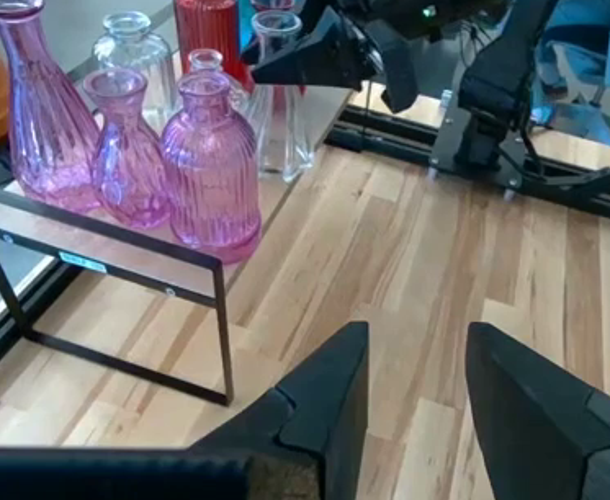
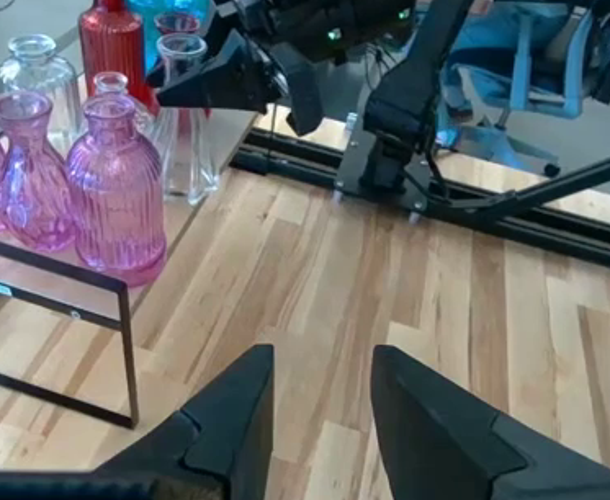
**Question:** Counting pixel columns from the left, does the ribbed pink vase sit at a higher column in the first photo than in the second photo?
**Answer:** Yes

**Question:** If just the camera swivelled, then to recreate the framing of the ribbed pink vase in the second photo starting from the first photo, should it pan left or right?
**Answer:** Right

